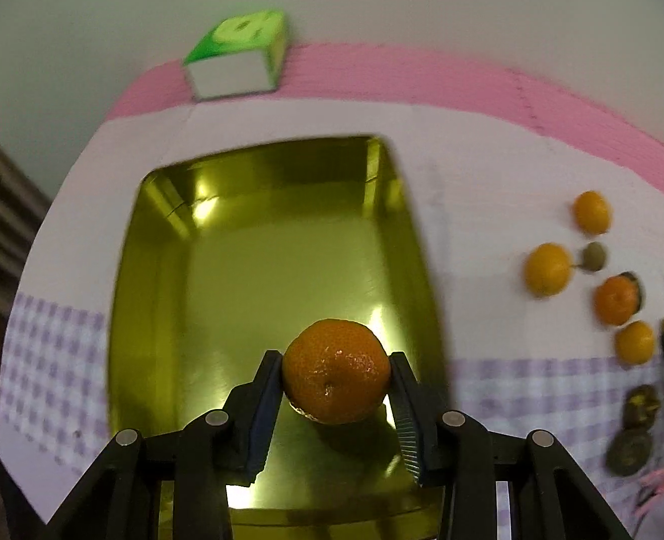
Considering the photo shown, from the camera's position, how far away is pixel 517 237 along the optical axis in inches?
8.31

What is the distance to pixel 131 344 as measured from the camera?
6.13 inches

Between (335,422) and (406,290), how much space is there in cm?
10.9

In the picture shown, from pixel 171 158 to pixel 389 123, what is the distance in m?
0.21

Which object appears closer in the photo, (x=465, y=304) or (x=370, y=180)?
(x=465, y=304)

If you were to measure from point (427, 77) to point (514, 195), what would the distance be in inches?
7.22

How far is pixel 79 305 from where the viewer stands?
0.20 meters

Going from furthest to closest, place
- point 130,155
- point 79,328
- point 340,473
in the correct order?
1. point 130,155
2. point 79,328
3. point 340,473

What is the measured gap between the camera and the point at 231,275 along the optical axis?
20.3cm

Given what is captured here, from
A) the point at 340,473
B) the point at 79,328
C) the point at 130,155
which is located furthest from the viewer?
the point at 130,155

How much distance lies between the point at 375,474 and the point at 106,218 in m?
0.30

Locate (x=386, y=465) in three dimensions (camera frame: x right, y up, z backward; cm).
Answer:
(3.2, -11.3, -15.1)

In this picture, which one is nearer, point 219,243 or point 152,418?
point 152,418

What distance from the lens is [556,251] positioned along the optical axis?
0.17 m

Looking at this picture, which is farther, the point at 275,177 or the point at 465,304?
the point at 275,177

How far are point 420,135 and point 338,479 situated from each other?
10.93 inches

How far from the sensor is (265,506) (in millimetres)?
141

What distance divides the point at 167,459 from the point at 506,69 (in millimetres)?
512

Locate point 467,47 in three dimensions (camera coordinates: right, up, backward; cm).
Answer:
(18.4, 30.5, -31.1)

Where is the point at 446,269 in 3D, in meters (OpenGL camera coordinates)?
(0.078, 0.000, -0.201)

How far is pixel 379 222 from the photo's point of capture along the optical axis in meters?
0.22

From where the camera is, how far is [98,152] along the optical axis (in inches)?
10.91

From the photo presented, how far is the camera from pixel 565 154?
25.5 centimetres
